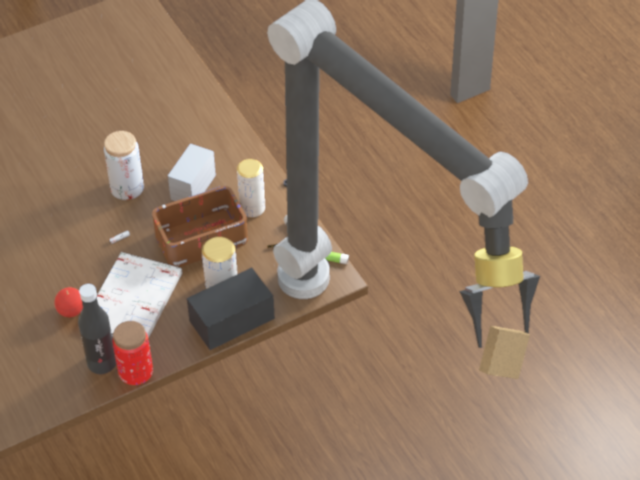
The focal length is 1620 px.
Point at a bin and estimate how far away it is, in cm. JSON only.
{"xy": [198, 224], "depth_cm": 345.6}
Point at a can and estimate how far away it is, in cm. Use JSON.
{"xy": [251, 187], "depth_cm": 339.2}
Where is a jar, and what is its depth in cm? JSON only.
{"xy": [132, 352], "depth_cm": 310.7}
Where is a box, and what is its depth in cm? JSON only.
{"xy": [231, 308], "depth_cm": 321.5}
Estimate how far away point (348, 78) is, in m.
2.791
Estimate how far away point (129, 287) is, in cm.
333.3
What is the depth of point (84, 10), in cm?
390.1
